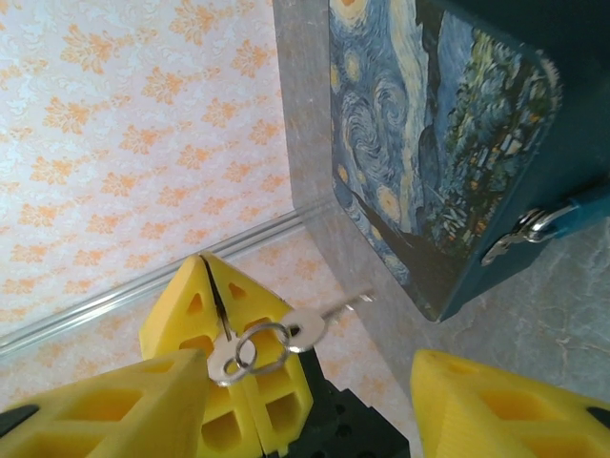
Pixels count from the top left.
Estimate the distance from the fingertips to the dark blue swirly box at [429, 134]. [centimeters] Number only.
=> 10.7
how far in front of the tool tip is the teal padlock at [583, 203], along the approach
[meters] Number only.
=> 0.080
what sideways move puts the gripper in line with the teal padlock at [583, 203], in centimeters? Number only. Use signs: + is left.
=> -11.9
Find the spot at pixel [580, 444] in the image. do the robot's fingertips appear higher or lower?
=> higher
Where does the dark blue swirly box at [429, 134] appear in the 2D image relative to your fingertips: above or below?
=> above
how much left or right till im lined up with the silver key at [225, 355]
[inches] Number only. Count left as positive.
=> 1.0
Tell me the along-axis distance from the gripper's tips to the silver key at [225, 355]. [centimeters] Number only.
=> 1.3
